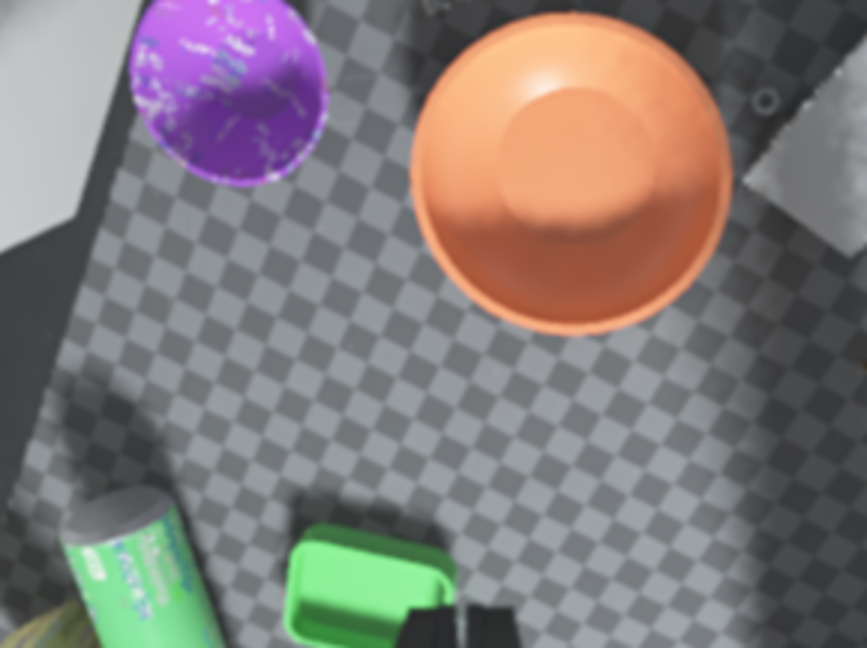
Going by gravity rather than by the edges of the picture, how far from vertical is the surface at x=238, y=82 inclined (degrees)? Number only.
90
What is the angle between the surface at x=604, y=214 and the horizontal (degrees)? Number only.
0
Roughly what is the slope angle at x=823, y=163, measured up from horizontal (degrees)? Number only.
19
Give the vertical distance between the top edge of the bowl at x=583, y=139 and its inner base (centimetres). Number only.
2.9
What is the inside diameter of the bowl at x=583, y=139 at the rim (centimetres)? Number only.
11.8
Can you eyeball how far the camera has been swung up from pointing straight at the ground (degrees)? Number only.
23
